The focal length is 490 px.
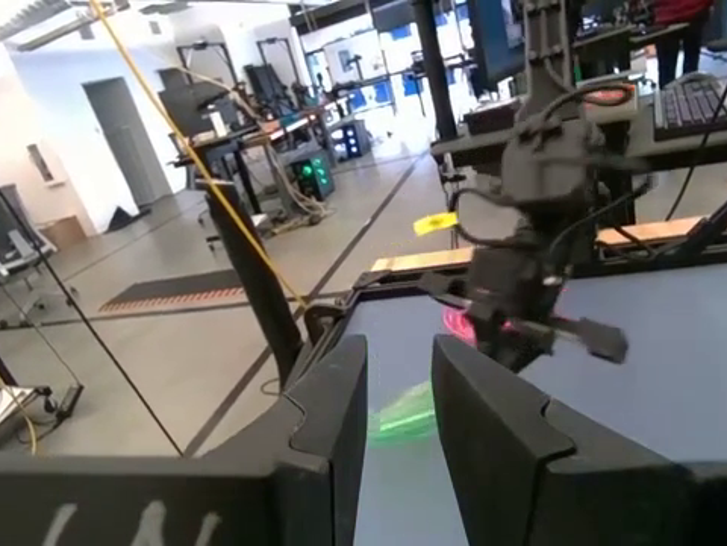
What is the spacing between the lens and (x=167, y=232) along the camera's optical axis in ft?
17.420

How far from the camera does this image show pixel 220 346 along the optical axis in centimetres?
270.9

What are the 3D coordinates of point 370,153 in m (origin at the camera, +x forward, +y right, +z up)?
(5.582, 0.076, 1.347)

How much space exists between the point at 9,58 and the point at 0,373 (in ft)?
13.936

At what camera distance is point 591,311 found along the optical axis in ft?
2.114

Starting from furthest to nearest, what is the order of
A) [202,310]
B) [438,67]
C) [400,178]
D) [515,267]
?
[400,178], [202,310], [438,67], [515,267]

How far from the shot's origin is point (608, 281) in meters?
0.703

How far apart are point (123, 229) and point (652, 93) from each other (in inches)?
234.37

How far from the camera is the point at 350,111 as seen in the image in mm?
5172

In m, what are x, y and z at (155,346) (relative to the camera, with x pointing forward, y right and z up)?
(2.936, -1.256, -0.443)

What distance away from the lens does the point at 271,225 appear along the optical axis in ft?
14.610

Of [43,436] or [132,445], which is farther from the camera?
[43,436]

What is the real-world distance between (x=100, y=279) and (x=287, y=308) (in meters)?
3.358

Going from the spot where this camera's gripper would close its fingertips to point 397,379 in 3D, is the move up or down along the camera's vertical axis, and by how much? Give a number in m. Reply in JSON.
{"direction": "down", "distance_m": 0.117}

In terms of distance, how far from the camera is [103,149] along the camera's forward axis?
19.064ft

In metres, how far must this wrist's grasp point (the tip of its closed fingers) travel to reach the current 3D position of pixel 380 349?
0.603

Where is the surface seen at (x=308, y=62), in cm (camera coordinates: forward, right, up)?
(497.8, -56.1, 212.7)

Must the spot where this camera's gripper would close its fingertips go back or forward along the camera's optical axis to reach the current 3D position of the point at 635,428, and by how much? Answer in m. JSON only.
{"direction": "forward", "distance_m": 0.347}

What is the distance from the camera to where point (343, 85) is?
4979 millimetres

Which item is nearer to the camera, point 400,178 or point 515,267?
point 515,267

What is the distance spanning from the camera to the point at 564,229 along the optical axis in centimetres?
40.3

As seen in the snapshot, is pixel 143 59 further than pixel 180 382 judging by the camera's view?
Yes

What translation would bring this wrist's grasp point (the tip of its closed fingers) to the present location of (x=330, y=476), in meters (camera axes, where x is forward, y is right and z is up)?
(-0.052, -0.013, -0.004)

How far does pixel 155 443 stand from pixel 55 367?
4.699 ft

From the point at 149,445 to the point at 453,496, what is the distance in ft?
6.521

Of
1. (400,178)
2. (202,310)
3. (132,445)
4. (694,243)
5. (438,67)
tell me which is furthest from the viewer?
(400,178)

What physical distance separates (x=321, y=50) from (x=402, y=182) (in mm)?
1619
